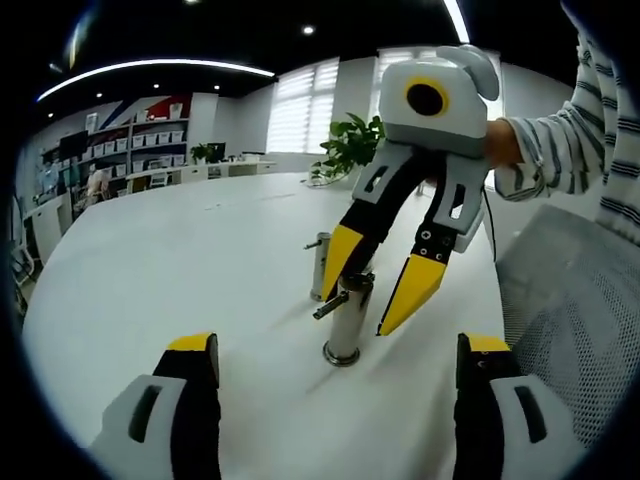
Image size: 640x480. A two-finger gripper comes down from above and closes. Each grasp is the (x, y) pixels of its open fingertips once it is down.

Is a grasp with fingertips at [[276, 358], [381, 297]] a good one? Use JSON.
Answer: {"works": true}

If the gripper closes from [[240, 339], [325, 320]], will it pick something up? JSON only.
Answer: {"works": false, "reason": "finger_hits_object"}

